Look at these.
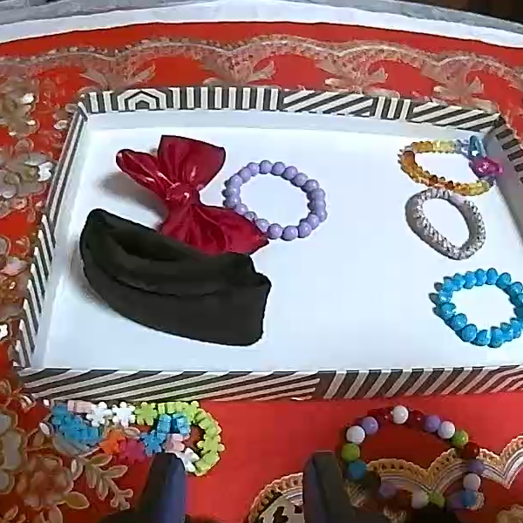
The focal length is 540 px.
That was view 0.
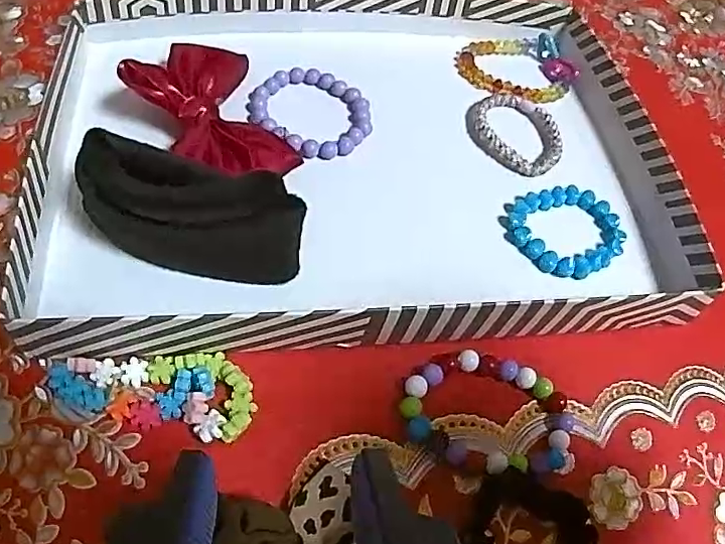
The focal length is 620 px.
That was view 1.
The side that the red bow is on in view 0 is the left.
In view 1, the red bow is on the left.
